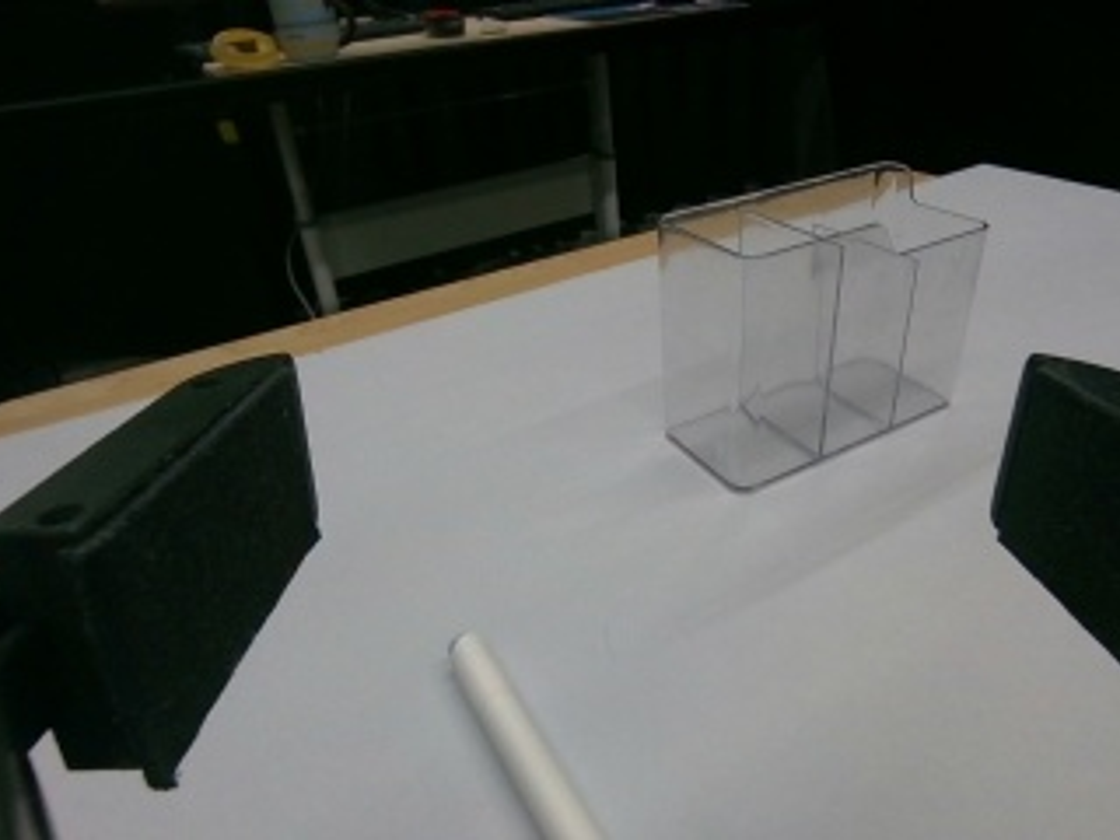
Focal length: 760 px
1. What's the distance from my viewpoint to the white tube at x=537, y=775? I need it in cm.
About 20.3 centimeters
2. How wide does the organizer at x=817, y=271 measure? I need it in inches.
About 5.3 inches
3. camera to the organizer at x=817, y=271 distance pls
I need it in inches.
About 10.9 inches
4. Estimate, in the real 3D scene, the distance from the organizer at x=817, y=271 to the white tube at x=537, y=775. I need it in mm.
About 192 millimeters
